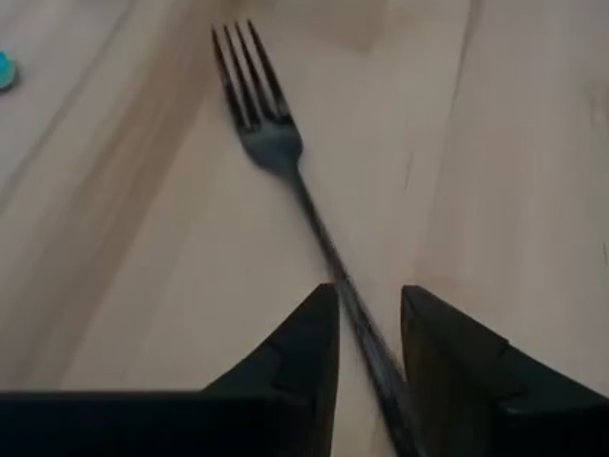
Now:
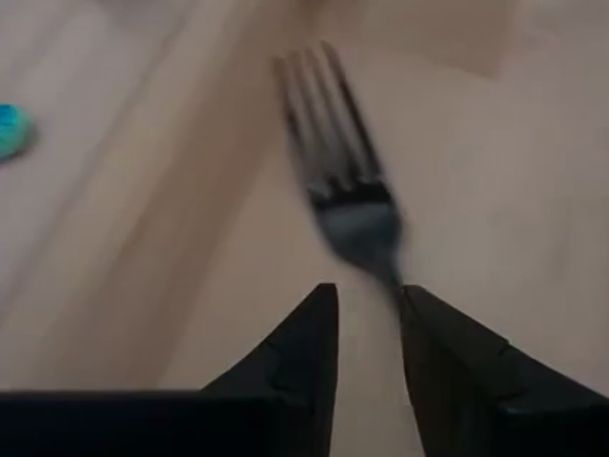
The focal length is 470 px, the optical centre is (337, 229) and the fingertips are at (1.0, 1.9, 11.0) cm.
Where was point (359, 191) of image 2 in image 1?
[273, 122]
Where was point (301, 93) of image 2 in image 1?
[231, 52]
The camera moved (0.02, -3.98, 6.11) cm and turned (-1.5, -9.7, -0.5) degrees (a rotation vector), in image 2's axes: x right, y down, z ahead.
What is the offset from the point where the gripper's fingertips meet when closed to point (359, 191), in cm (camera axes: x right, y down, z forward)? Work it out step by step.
Same point in image 1: (273, 122)
Lens distortion: small
Corrected for the turn = (273, 122) rotated by (1.5, 9.7, 0.5) degrees = (354, 110)
Shift in y = 110 - 191 = -81 px
Pixels from centre = 110 - 229 = -119 px
Depth = (focal length * move down - pixels from centre * move ahead) / shift = (470 * (-3.98) - (-119) * 6.11) / (-81) = (-1870.6 - (-727.09)) / (-81) = -1143.51 / (-81) = 14.1 cm
Right of the camera = (x - centre x) * depth / focal length = (359 - 337) * 14.1 / 470 = 0.7 cm
Down from the camera = (y - centre y) * depth / focal length = (191 - 229) * 14.1 / 470 = -1.1 cm
Offset = (right, down, depth) - fingertips = (0.7, -1.1, 14.1) - (1.0, 1.9, 11.0) = (-0.3, -3.0, 3.1) cm
Is that point where the fingertips would close? no
